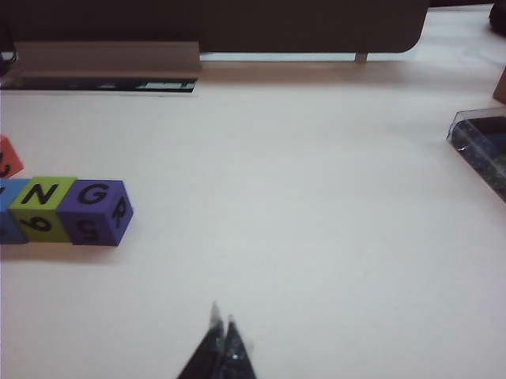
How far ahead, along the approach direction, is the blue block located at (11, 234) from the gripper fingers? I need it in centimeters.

23.0

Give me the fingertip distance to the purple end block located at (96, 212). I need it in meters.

0.298

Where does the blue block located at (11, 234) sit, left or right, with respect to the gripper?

left

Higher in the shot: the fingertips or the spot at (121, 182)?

the spot at (121, 182)

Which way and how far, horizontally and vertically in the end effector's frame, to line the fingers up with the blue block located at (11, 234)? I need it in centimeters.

25.5 to the left / 15.8 down

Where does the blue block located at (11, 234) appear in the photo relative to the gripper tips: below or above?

above

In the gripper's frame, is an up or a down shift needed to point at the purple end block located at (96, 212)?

down

